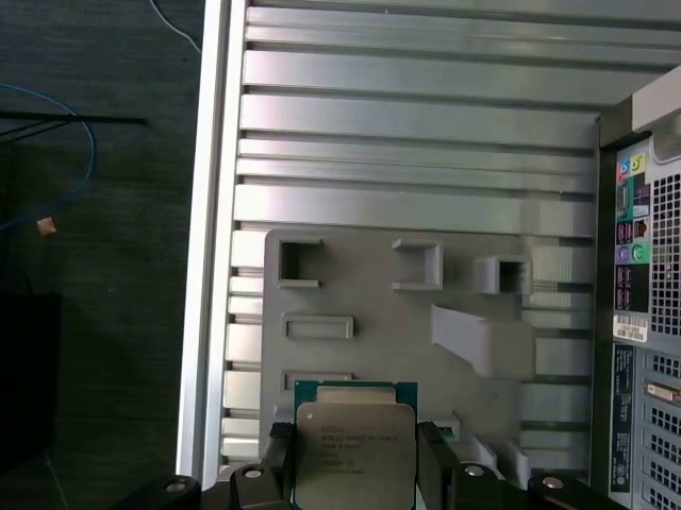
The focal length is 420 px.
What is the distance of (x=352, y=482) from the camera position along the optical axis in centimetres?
14.3

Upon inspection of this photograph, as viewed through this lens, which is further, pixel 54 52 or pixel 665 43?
pixel 54 52

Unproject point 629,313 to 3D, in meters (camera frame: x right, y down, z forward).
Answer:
(0.225, 0.042, 0.325)

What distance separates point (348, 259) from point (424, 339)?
0.09 meters

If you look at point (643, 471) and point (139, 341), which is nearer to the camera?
point (643, 471)

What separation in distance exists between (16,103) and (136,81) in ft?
1.15

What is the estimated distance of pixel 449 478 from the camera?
0.11 m

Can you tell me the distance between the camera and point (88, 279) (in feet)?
3.88

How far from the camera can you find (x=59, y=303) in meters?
1.17

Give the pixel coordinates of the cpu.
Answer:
(355, 436)

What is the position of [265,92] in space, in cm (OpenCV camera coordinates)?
(-6.6, -14.7, 36.7)

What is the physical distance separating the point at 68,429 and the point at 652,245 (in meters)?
1.40

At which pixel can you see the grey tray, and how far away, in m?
(362, 275), 0.353 m

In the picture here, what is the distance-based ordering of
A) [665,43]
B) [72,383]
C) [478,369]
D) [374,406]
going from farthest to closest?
[72,383], [665,43], [478,369], [374,406]

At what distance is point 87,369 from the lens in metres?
1.17

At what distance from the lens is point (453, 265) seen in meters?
0.35

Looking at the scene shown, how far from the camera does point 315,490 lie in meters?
0.14

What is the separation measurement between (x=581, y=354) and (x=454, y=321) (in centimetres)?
15.0

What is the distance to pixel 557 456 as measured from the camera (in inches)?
13.99
